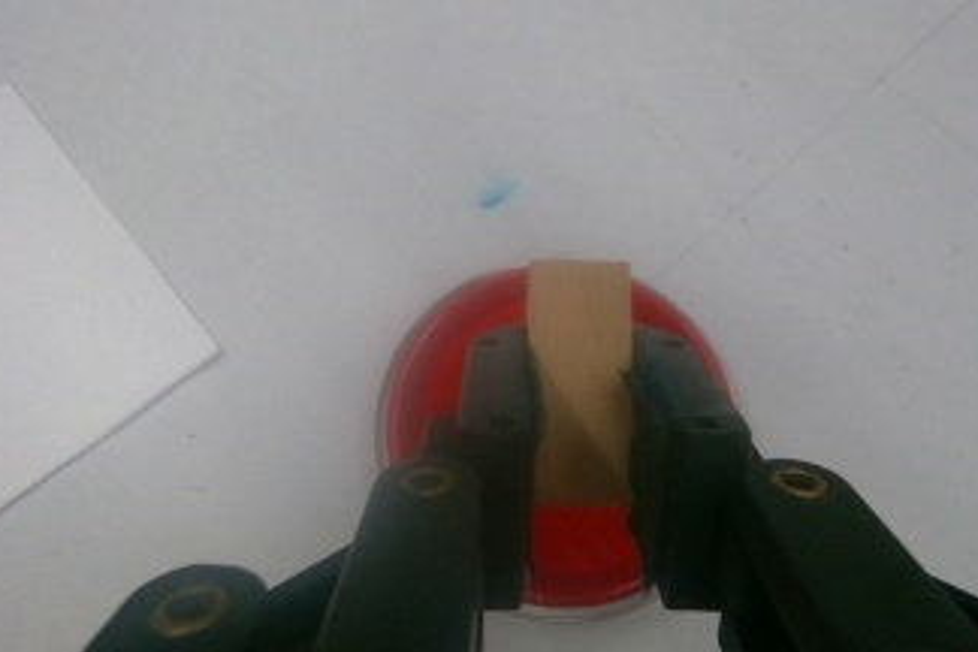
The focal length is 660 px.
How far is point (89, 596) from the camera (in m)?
0.137
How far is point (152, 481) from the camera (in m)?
0.146
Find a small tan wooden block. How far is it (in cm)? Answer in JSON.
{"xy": [578, 291], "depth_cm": 9.6}
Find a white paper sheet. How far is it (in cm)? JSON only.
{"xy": [40, 327], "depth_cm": 15.6}
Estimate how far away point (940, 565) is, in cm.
15.1
